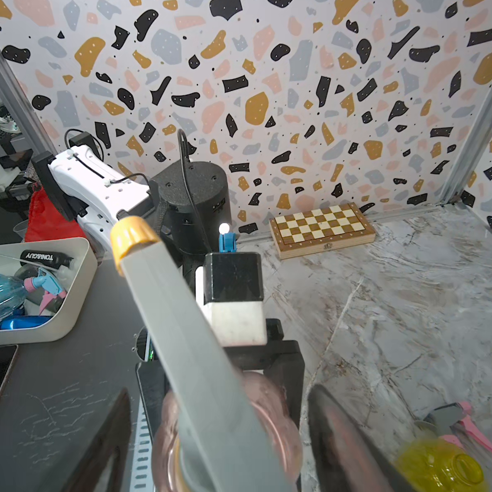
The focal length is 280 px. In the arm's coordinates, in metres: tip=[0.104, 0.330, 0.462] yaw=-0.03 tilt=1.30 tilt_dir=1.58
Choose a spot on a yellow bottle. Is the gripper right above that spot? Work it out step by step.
Yellow bottle: pixel (440, 468)
Going straight down, the gripper lands at: (221, 400)
Offset right in the picture ≈ 0.218 m
Offset up in the picture ≈ 0.043 m (measured in the arm's xy plane; from this camera angle, the point appears below the landing spot)
Picture right, in the arm's axes = (cos(yaw), sin(yaw)) = (cos(-0.03), sin(-0.03)) = (1.000, -0.030)
Picture up, in the arm's axes = (-sin(yaw), cos(yaw)) = (0.030, 1.000)
Move = offset right × picture right + offset up × picture up = 0.218 × (1.000, -0.030) + 0.043 × (0.030, 1.000) = (0.219, 0.036) m
New position = tip + move = (0.104, 0.330) + (0.219, 0.036) = (0.323, 0.366) m
Distance to move = √(0.219² + 0.036²) = 0.222 m
Lined up (within 0.02 m)? 0.222 ≥ 0.02, so no
